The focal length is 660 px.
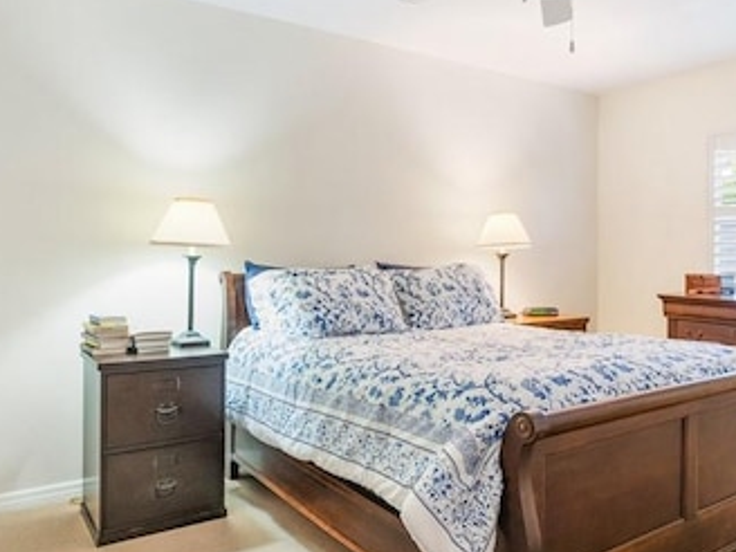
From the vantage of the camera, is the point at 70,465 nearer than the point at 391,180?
Yes

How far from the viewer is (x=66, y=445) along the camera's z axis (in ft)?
10.9

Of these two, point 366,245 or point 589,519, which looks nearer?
point 589,519

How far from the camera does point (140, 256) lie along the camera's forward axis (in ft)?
11.4

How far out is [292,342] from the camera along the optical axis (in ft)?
10.1

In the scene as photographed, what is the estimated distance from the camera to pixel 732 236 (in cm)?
445

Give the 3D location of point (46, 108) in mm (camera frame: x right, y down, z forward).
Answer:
(-1513, -797, 3226)

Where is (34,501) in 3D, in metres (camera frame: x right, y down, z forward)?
(-1.53, 1.04, 3.23)

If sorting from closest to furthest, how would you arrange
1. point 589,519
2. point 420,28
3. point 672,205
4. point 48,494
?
1. point 589,519
2. point 48,494
3. point 420,28
4. point 672,205

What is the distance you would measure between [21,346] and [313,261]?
1546 millimetres

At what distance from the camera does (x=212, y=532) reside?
289 centimetres

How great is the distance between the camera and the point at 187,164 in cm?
358

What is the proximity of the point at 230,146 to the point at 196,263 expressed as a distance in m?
0.68

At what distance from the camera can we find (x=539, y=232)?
505cm

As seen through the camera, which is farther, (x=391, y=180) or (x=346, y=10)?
(x=391, y=180)

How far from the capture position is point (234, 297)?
11.8ft

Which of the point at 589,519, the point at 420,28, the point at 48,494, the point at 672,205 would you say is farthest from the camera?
the point at 672,205

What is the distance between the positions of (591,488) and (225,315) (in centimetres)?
226

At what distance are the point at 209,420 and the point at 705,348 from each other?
2.13 m

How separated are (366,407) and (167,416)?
3.57 ft

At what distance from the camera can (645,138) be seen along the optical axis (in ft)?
16.5

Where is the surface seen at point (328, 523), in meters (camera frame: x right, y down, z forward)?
(-0.14, 0.92, 2.52)

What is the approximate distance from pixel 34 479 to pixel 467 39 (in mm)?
3347
